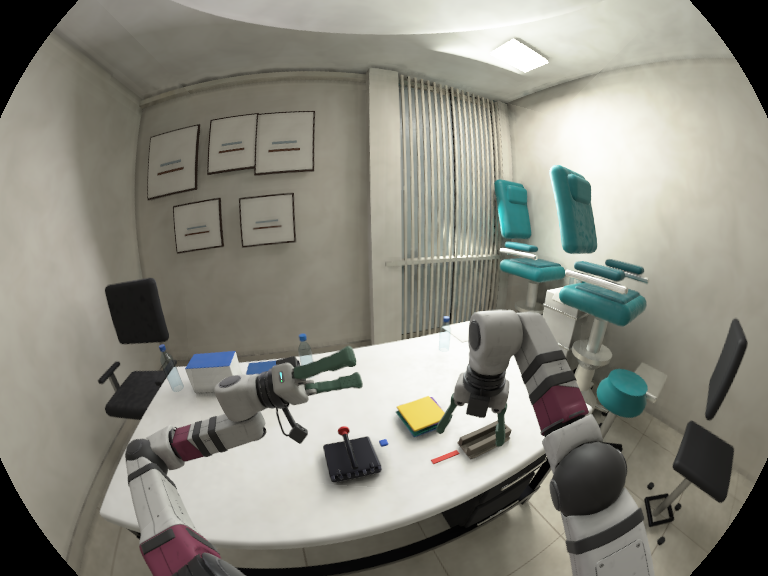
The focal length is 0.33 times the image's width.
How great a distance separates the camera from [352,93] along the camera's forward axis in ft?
6.60

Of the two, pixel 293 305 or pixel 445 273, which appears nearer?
pixel 293 305

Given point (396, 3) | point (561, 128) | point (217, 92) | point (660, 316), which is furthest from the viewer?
point (561, 128)

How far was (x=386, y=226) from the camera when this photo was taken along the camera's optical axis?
2.30 m

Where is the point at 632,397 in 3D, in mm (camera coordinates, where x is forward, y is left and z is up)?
(820, -1380, -608)

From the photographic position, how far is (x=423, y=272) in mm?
2728

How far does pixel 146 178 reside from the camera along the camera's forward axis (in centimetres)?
153.9

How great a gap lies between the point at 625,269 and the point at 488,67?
86.37 inches

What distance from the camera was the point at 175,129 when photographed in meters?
1.52

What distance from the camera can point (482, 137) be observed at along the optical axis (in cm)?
235.5

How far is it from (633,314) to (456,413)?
4.397 feet

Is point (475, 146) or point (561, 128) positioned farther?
point (475, 146)

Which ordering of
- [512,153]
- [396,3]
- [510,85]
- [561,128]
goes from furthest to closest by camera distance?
[512,153] > [510,85] > [561,128] > [396,3]

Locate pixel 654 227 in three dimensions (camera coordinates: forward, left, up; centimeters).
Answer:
(113.7, -215.4, 48.2)

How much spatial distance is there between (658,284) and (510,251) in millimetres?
1490

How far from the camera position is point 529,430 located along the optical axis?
658mm

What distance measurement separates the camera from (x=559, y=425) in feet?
0.68

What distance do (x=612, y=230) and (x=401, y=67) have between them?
2.51 m

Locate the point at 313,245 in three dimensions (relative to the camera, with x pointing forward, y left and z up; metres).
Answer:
(2.320, 0.670, 0.404)

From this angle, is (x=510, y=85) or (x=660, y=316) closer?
(x=660, y=316)

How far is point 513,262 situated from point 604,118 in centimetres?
178.9

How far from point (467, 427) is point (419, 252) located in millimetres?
1923

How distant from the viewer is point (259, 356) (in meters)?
2.38
